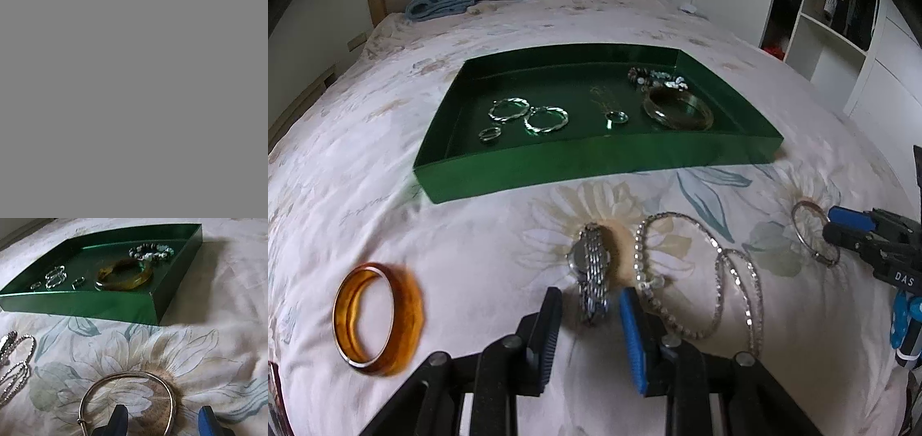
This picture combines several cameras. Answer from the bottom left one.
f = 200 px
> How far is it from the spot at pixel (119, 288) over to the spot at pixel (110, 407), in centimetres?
14 cm
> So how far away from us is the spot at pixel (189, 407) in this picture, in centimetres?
12 cm
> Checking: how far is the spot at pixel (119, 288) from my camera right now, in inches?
9 in
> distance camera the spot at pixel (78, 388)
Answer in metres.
0.15 m
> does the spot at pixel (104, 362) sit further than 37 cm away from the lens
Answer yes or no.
no
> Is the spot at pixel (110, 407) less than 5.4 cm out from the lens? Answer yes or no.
no
